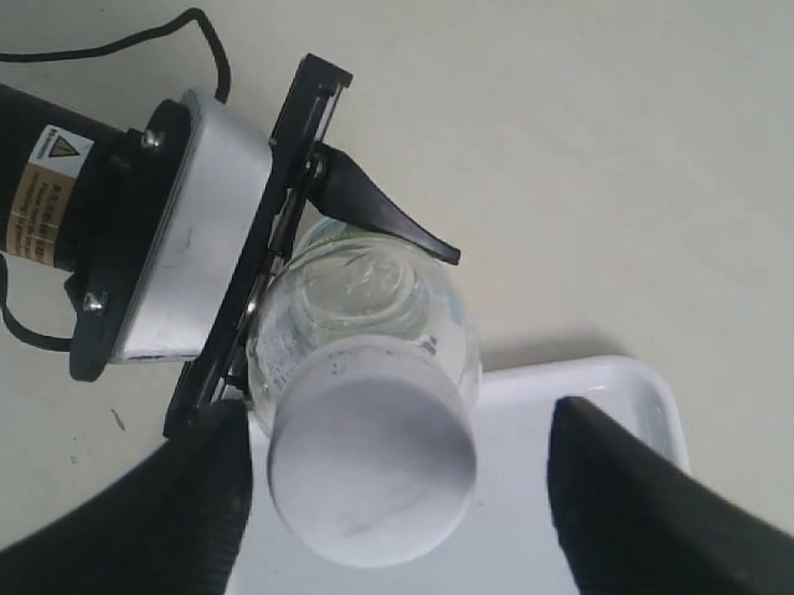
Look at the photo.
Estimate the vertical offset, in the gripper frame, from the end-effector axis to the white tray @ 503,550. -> Down: 17.7 cm.
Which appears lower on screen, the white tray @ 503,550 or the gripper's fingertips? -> The white tray @ 503,550.
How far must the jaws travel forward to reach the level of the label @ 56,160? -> 10.1 cm.
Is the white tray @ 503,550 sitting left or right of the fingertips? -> Right.
